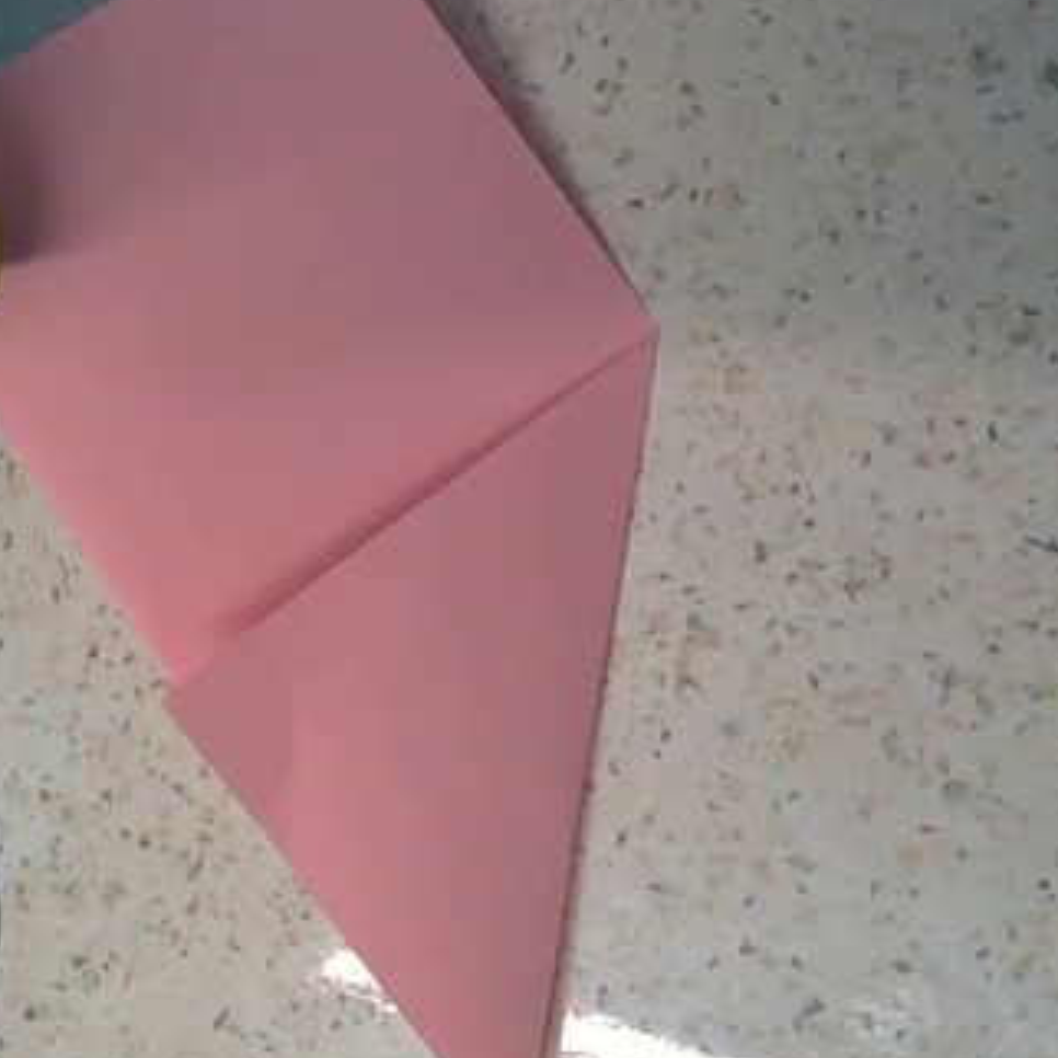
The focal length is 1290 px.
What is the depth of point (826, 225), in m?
0.201
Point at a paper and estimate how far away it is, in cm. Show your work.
Location: (310, 353)
Endpoints: (168, 667), (653, 364)
Size in the image = √((653 − 168)² + (667 − 364)²) = 572 px
True size ≈ 9.4 cm
Distance = focal length × true size / size in the image = 1290 × 9.4 / 572 = 21.2 cm
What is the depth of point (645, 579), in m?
0.209
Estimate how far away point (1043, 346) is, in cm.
18.6
